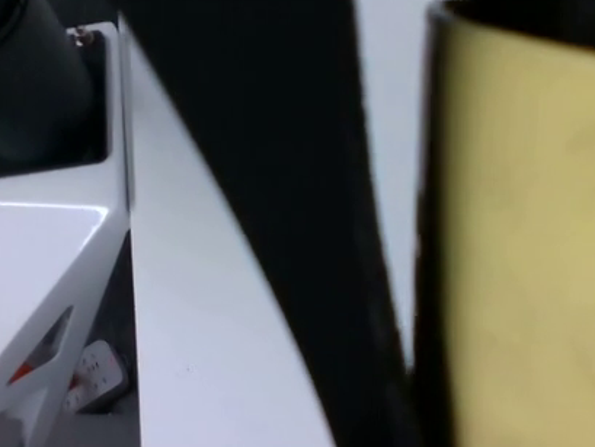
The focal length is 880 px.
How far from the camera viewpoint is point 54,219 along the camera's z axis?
0.459 metres

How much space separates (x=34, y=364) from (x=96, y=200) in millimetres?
116

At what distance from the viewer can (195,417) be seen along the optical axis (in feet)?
1.357

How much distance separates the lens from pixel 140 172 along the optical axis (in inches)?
18.60

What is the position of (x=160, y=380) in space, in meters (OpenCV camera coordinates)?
(-0.066, 0.076, 0.423)

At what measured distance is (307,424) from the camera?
1.326 ft

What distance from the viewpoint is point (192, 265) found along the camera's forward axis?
1.462 ft

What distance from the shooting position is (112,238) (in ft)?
1.537

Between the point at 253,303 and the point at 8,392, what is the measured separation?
0.173m

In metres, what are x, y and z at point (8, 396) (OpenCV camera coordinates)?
(-0.168, 0.100, 0.509)

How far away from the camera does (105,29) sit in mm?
486

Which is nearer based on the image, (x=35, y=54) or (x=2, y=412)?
(x=35, y=54)

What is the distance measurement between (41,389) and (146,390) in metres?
0.144

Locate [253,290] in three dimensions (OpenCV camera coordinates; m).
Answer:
(-0.022, 0.033, 0.436)

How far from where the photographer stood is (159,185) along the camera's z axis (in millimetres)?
468

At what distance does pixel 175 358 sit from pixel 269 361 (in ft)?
0.154

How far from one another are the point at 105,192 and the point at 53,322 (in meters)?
0.085

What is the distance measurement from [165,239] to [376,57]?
150 millimetres

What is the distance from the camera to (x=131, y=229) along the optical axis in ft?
1.510
